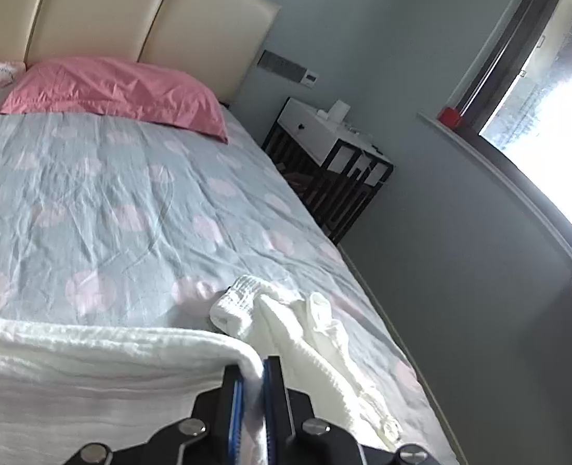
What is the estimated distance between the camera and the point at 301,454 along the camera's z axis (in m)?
0.067

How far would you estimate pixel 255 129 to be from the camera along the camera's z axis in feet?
5.217

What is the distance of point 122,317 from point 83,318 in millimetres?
51

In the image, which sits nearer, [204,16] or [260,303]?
[260,303]

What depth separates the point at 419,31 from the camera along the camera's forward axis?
52.84 inches

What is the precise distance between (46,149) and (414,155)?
141.9 centimetres

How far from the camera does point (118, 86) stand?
2.535ft

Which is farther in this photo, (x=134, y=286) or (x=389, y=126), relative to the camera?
(x=389, y=126)

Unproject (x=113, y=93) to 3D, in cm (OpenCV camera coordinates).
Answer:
(-47.7, -42.2, 76.5)

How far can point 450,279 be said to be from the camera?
1.212 m

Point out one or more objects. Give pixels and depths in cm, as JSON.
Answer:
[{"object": "loose sleeve", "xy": [311, 330], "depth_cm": 43.9}]

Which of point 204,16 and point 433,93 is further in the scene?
point 433,93

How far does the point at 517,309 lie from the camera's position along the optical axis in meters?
0.964

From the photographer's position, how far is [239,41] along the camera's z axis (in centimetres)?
116.2

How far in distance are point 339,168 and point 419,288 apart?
0.624 meters

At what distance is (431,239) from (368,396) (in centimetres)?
106.4

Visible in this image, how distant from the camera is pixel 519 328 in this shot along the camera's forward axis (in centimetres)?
94.6

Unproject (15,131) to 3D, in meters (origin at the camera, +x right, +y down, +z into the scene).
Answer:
(-0.613, -0.270, 0.523)
